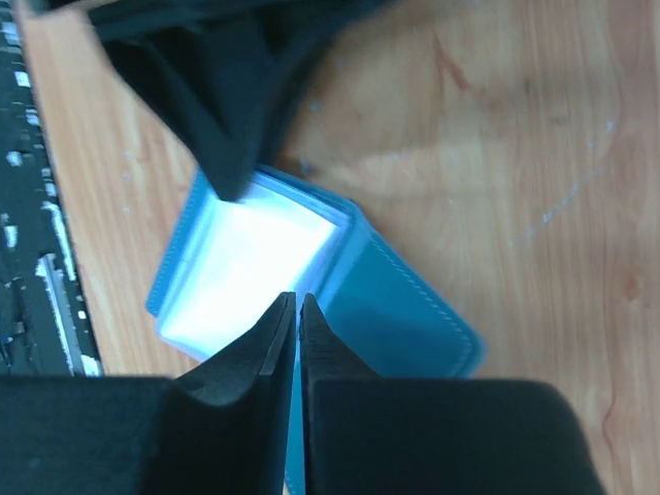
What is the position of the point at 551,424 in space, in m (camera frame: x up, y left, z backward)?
(-0.013, -0.016, -0.032)

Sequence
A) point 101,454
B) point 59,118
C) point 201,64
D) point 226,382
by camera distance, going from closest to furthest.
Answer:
1. point 101,454
2. point 226,382
3. point 201,64
4. point 59,118

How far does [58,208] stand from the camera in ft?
0.767

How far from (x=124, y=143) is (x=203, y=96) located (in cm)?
8.8

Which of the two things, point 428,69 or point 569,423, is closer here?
point 569,423

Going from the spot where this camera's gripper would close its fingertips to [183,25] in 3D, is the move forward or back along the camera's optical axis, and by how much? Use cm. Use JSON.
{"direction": "back", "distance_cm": 2.6}

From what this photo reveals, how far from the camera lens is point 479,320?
192mm

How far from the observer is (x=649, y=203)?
170 mm

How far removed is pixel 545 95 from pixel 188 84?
13.2 cm

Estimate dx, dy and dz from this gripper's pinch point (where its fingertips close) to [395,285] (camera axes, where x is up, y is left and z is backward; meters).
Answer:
(0.004, -0.037, -0.026)

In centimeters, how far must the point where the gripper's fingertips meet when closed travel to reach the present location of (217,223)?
7.2

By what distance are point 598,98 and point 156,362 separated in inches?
9.34

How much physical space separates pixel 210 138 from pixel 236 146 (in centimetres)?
1.1

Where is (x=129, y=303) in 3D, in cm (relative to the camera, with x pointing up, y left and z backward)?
(-3.0, 10.8, -23.3)

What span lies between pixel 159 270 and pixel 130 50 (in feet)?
0.368

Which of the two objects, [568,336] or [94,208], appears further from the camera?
[94,208]

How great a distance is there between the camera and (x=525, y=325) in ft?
0.618

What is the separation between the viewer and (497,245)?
0.607 feet

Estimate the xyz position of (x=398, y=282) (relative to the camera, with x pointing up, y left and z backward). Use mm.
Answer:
(-14, -27, -176)

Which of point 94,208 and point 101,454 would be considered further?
point 94,208

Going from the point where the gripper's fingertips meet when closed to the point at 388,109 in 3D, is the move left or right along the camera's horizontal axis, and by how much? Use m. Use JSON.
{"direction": "right", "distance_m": 0.035}

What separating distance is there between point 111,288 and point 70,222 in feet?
0.137

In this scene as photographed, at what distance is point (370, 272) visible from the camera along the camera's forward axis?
0.175m

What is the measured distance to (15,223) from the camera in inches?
9.53

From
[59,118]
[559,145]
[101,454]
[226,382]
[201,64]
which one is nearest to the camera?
[101,454]

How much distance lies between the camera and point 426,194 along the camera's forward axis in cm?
18.8

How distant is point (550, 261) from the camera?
181 mm
